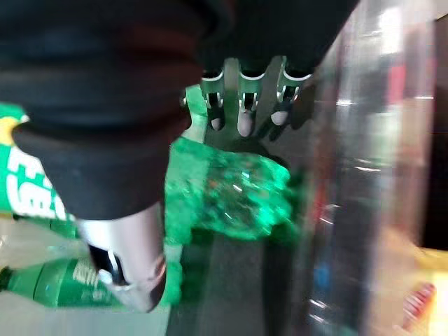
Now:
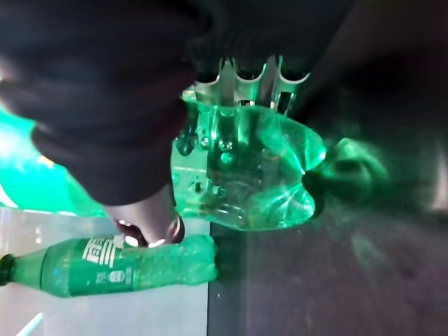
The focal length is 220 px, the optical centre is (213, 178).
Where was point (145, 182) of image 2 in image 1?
on the gripper
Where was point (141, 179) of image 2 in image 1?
on the gripper
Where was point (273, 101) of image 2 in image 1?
on the gripper
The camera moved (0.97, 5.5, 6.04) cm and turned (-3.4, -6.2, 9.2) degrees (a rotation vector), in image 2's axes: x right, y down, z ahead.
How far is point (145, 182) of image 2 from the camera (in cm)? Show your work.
Same point in image 1: it moves with the camera, so can't triangulate
Depth by eye ≈ 7.4 cm
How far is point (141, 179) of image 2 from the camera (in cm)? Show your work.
Same point in image 1: it moves with the camera, so can't triangulate
Depth by eye ≈ 7.2 cm
